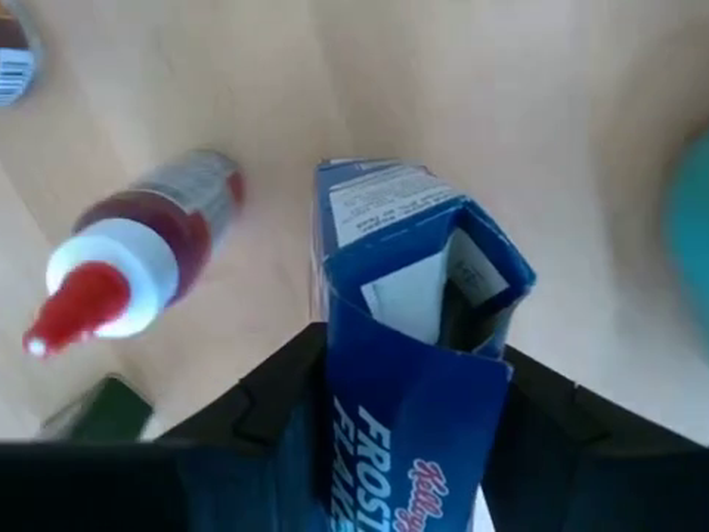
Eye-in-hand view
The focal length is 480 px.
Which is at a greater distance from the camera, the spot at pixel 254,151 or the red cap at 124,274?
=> the spot at pixel 254,151
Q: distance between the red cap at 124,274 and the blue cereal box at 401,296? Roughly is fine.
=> 7 cm
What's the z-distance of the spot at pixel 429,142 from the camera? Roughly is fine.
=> 20 cm
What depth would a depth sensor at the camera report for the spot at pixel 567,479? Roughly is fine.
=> 6 cm
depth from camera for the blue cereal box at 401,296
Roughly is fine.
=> 8 cm
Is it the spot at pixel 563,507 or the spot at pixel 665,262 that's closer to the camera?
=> the spot at pixel 563,507
